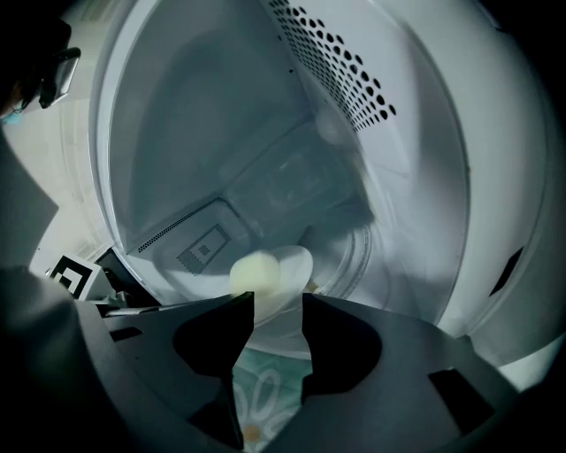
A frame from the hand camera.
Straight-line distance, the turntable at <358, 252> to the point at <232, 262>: 10.0 inches.
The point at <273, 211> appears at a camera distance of 12.1 inches.
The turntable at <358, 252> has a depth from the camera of 5.0 inches.
